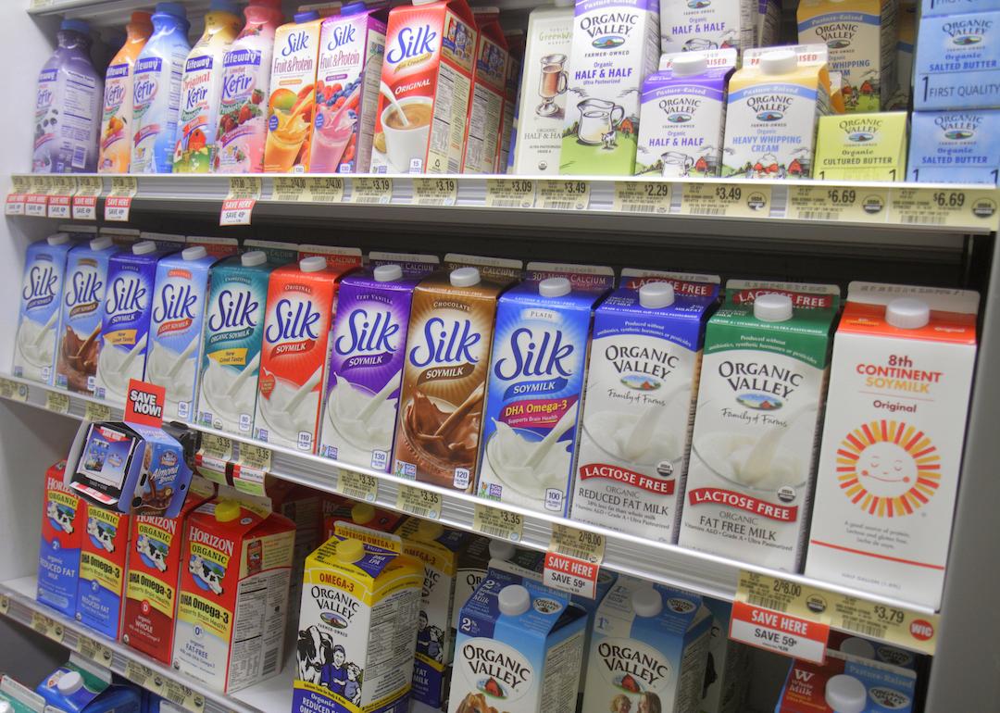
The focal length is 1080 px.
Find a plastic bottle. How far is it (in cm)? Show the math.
Location: (121, 98)
Edges: (109, 172), (137, 12)
Size in pixels = sqrt((137 - 109)^2 + (172 - 12)^2) = 162 px
Real size: about 22.5 cm
Distance = focal length * real size / size in pixels = 1080 * 22.5 / 162 = 150.0 cm
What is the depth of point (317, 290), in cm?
125.4
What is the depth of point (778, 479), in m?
0.982
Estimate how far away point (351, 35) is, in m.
1.270
